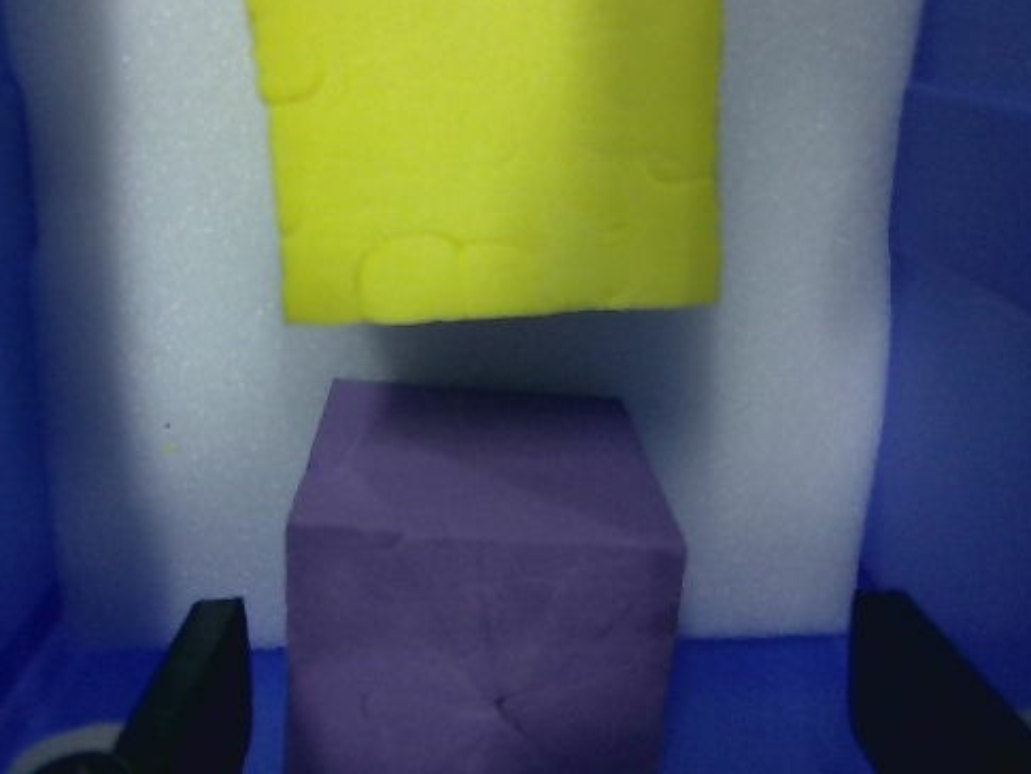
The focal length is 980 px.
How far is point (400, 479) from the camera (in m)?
0.160
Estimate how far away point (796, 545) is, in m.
0.208
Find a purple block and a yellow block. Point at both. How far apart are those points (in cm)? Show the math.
Purple block: pixel (483, 581), depth ≈ 14.7 cm
Yellow block: pixel (492, 81), depth ≈ 12.6 cm
Gap across the image ≈ 7.1 cm
Depth gap = 14.7 - 12.6 = 2.1 cm
Straight-line distance = √(gap across the image² + depth gap²) = √(7.1² + 2.1²) = 7.4 cm
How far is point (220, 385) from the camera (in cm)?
19.9
